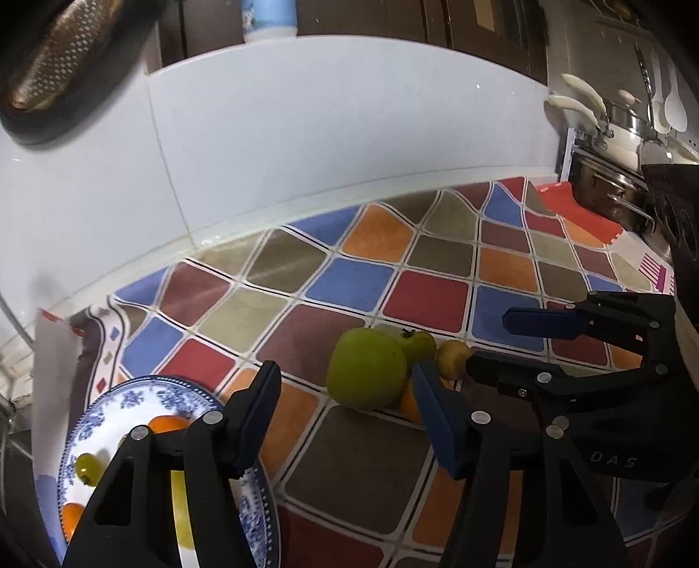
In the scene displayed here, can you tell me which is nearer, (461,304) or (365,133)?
(461,304)

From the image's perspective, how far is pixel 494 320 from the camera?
0.203m

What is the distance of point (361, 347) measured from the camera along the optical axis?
14.4 cm

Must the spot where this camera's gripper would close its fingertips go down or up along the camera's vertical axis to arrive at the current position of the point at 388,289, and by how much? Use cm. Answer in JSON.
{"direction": "up", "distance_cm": 4.2}

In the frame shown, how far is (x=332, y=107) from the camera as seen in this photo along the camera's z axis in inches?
9.11

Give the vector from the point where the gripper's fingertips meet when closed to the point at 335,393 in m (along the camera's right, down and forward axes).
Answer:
(-0.006, 0.019, 0.013)

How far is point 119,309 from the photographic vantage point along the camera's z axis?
22.3 cm

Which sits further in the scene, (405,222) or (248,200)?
(405,222)

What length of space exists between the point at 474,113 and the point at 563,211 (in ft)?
0.825

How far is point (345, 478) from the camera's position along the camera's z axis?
5.01 inches

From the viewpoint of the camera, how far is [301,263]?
0.280m

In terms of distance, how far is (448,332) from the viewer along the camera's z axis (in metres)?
0.200

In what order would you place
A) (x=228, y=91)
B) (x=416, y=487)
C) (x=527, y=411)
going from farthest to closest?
1. (x=228, y=91)
2. (x=527, y=411)
3. (x=416, y=487)

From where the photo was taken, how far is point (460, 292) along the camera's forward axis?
0.761ft

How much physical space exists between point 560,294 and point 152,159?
43.5cm

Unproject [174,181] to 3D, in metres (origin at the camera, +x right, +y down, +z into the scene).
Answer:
(-0.172, -0.116, 0.211)

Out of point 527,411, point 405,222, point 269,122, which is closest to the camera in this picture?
point 527,411

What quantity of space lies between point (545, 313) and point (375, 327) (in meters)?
0.128

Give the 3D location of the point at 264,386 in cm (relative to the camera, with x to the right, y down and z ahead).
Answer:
(-3.2, 3.5, 9.8)

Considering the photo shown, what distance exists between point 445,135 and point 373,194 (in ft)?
0.461

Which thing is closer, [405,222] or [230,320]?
[230,320]

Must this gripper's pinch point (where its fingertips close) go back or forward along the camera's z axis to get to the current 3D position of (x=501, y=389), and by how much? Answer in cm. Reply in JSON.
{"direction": "back", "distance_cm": 2.5}

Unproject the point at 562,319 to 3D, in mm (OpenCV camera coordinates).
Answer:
(126, 13, 119)

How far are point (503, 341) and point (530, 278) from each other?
10.4 centimetres

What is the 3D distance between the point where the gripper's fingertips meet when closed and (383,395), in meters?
0.030

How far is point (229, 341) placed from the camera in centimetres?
21.3

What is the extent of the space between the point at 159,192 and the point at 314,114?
0.178m
